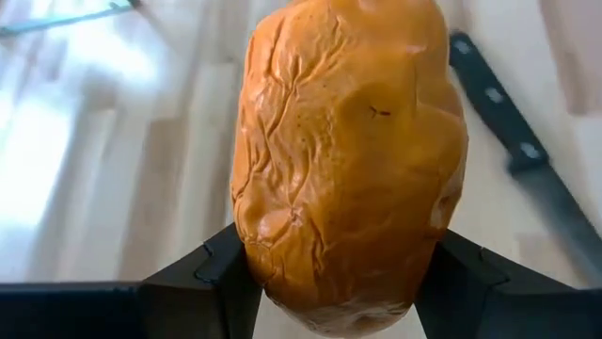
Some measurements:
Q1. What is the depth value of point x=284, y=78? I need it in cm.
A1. Around 6.2cm.

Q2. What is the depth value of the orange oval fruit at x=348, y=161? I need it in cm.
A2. Around 5.9cm.

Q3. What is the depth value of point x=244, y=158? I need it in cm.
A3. Around 6.9cm.

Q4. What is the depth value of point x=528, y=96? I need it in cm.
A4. Around 19.2cm.

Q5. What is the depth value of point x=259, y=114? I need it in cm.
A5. Around 6.4cm.

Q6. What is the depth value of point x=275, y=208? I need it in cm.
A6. Around 6.6cm.

